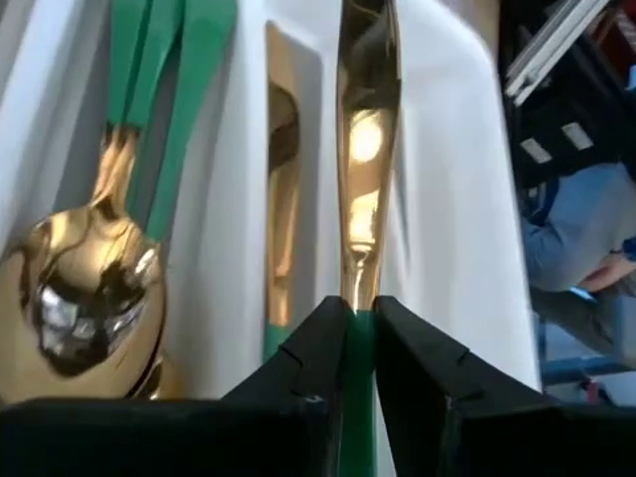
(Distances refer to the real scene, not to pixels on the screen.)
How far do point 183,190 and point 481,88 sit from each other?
158mm

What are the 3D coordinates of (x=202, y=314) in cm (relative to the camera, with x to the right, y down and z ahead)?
(-3.2, 2.1, 11.5)

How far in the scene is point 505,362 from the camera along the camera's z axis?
0.572ft

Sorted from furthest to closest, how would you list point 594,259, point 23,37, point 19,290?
point 594,259
point 23,37
point 19,290

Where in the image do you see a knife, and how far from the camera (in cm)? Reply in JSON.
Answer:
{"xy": [365, 121], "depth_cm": 10.8}

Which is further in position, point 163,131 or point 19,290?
point 163,131

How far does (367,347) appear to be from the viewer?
0.308 feet

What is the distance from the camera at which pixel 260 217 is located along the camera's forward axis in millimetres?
124

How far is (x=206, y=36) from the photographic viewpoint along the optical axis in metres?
0.144

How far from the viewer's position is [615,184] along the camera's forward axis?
1.631 ft

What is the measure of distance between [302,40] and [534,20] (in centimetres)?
29.0

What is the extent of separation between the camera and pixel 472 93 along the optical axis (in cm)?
21.4

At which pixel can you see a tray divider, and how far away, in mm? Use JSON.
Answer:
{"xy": [447, 171], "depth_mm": 217}

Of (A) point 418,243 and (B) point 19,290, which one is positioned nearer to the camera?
(B) point 19,290

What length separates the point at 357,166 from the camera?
0.107 metres

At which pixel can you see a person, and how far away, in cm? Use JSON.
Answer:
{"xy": [579, 239], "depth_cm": 52.6}

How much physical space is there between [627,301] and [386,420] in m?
0.601

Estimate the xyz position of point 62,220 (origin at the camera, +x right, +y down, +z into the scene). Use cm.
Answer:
(-5.3, -0.4, 8.7)

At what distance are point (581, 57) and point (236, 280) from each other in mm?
436

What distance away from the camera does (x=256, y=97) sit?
0.469 feet
